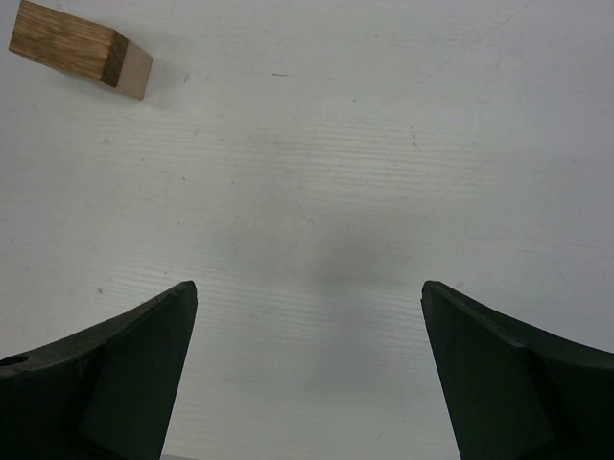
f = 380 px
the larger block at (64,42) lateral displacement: 5.4 in to the left
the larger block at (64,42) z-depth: 8.2 in
